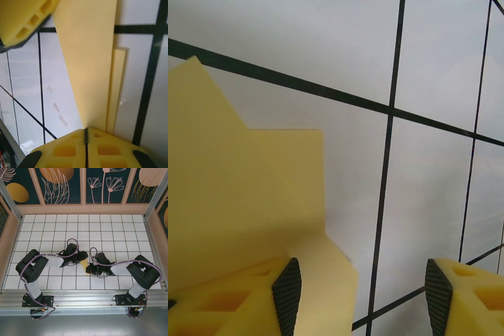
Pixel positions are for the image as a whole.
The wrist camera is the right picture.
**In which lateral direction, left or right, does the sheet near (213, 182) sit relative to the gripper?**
left

